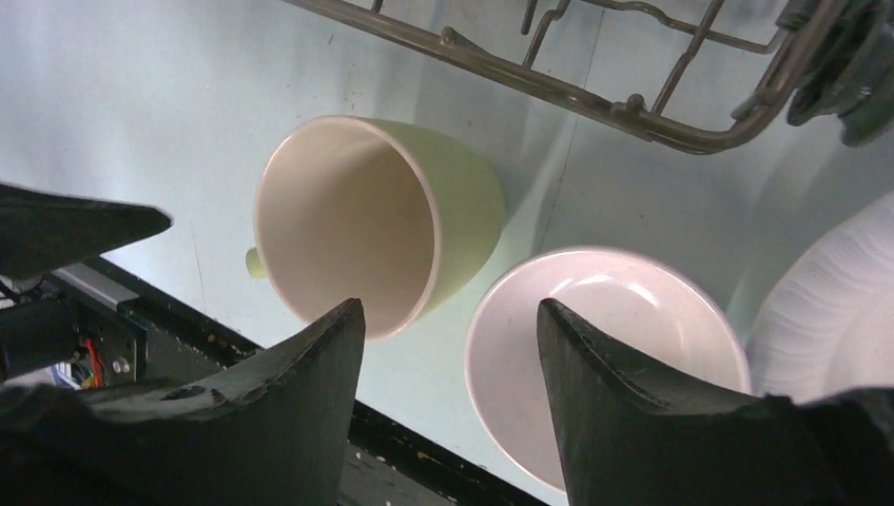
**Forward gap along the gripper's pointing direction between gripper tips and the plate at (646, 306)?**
About 3.2 cm

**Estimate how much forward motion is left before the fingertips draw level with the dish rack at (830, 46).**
About 2.0 cm

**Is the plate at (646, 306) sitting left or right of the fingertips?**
Right

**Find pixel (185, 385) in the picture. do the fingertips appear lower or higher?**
Higher

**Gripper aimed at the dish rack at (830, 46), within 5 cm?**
No

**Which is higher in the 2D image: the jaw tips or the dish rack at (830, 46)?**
The dish rack at (830, 46)

